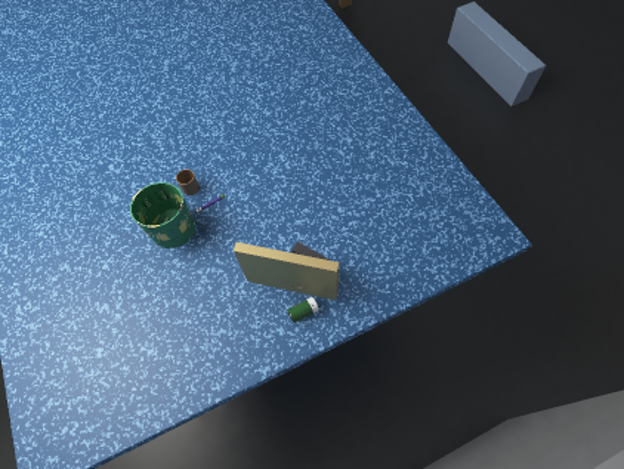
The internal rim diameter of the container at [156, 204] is 11.2cm.
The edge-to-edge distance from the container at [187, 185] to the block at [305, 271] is 27.4cm.
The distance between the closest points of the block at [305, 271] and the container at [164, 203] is 17.5cm.
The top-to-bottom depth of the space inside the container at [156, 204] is 9.8cm.
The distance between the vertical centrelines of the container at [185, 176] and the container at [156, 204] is 12.2cm.
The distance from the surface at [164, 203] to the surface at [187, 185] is 6.9cm.
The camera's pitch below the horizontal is 60°.
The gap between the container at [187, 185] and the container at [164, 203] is 4.3cm.
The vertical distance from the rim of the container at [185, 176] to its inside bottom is 4.3cm.
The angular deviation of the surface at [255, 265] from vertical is 0°.
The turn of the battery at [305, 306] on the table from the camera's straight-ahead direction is 66°.
